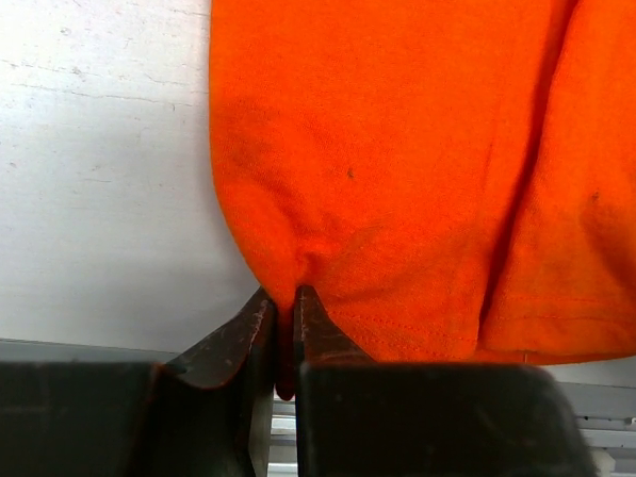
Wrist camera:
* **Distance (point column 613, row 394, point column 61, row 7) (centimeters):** 25.3
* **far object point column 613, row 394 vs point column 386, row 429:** point column 613, row 394
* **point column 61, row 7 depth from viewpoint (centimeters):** 11.7
